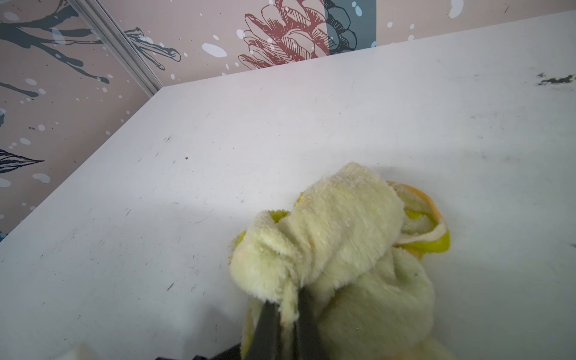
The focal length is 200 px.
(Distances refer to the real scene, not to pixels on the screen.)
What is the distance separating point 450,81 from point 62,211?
63.9 centimetres

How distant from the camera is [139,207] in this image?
0.973ft

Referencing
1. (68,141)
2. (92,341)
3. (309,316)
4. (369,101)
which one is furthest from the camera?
(68,141)

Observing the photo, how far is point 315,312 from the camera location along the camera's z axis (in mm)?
88

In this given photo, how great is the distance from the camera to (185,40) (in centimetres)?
50.3

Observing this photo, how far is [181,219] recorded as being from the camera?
0.836 ft

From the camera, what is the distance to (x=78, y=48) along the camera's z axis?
1.616 ft

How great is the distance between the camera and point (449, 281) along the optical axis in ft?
0.45

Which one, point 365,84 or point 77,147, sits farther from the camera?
point 77,147

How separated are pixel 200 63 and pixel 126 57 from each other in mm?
227

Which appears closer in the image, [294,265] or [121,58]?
[294,265]

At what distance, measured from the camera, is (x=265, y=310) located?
0.07m

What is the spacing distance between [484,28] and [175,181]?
0.50 m

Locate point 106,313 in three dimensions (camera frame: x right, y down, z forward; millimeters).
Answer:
(-188, 132, 210)

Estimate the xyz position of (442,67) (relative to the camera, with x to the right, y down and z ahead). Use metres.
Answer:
(0.209, -0.137, 0.269)

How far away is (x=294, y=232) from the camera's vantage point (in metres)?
0.09

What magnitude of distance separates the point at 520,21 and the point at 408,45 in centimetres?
13.4

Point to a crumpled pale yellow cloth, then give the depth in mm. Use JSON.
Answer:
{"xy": [337, 243], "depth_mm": 94}
